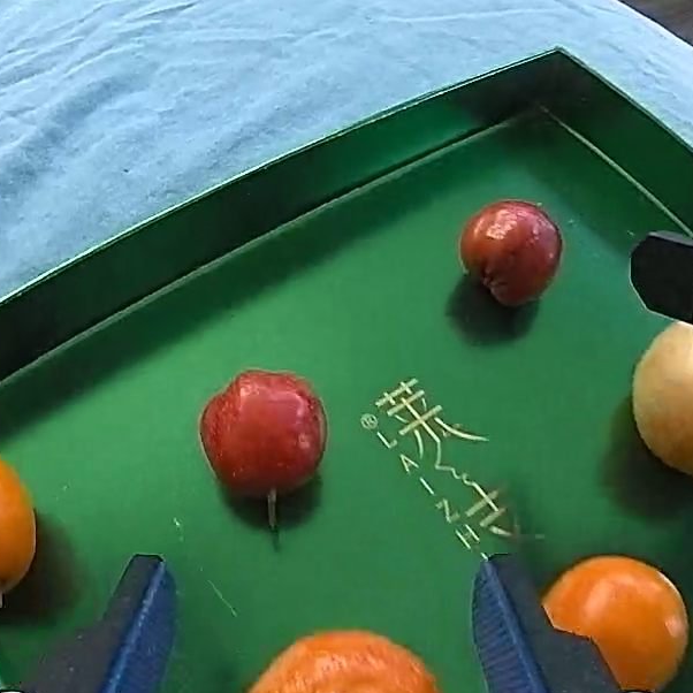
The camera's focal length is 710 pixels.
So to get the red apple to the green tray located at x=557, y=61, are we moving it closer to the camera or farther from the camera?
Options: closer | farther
farther
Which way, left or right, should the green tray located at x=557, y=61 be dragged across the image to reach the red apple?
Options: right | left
left
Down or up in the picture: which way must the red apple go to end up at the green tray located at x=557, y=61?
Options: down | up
up
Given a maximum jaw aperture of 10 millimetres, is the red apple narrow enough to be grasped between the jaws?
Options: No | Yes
No
